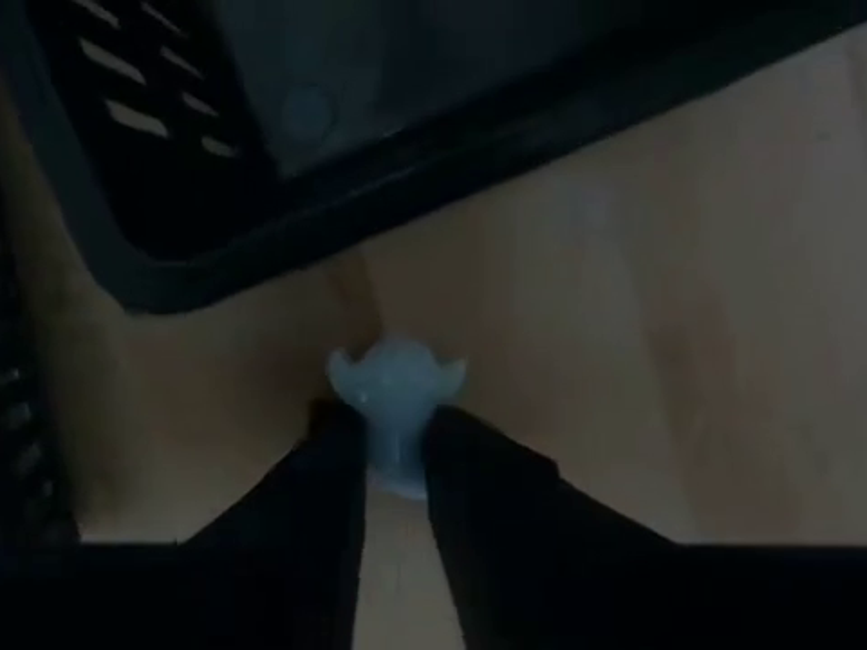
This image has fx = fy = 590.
- Fingertips to the small white ghost-shaped decoration @ <396, 385>, what's the distance (inches)? Just the number.
= 0.7
